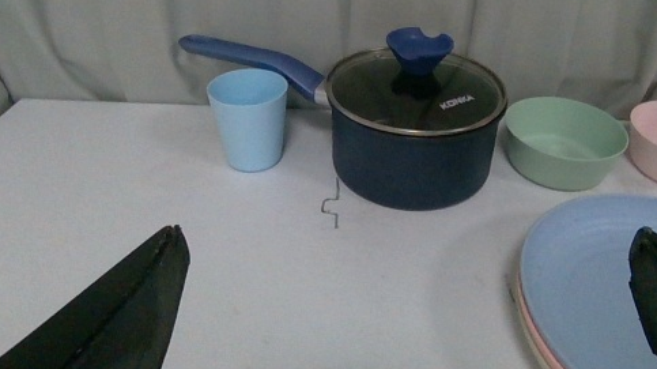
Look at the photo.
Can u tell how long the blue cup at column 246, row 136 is approximately 10.3 centimetres
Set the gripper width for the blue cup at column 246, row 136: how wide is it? approximately 6.3 centimetres
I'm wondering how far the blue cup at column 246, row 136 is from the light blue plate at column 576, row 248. approximately 30.5 centimetres
